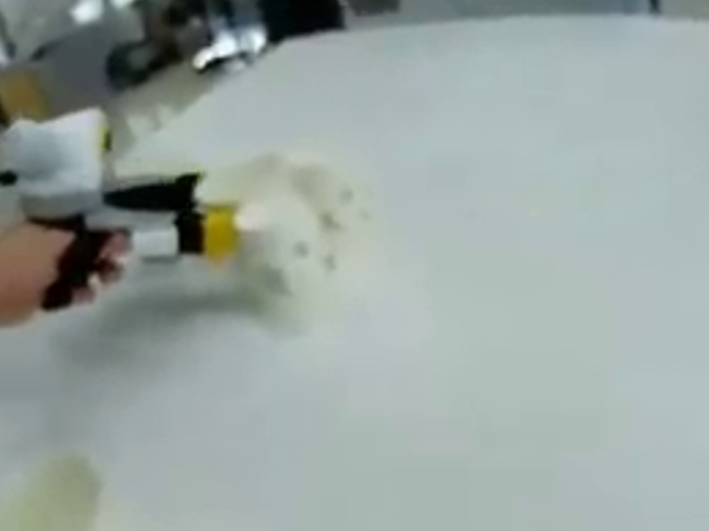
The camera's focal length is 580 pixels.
Which one is closer to the lens, the surface at x=116, y=458 or the surface at x=693, y=510, in this image? Answer in a sentence.
Between the surface at x=116, y=458 and the surface at x=693, y=510, the one that comes first in depth is the surface at x=693, y=510.
The surface at x=458, y=4 or the surface at x=425, y=176: which one is farther away from the camera? Answer in a sentence.
Comparing how far the surface at x=458, y=4 and the surface at x=425, y=176 are from the camera, the farther is the surface at x=458, y=4.
Are the camera and the surface at x=132, y=201 separated by more than 68 cm?
No
